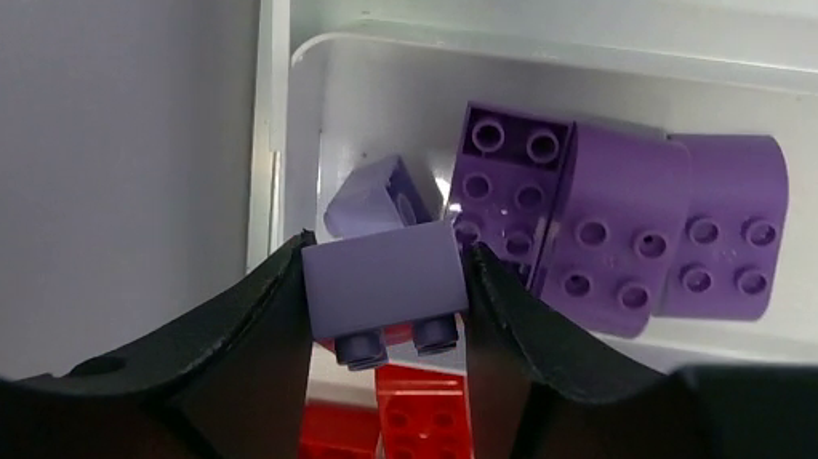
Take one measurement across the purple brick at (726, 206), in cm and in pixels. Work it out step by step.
Actual span ≈ 5.6 cm
Edge pixels: (717, 317), (732, 137)
Span in the image = √((732 - 717)² + (317 - 137)²) = 181 px
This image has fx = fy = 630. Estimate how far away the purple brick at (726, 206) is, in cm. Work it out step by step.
Depth = focal length · actual span / span in the image = 630 · 5.6 / 181 = 19.5 cm
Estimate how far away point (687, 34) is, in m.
0.188
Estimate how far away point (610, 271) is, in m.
0.173
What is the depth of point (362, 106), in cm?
20.6
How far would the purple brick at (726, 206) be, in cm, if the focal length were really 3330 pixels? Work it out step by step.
Depth = focal length · actual span / span in the image = 3330 · 5.6 / 181 = 103.0 cm
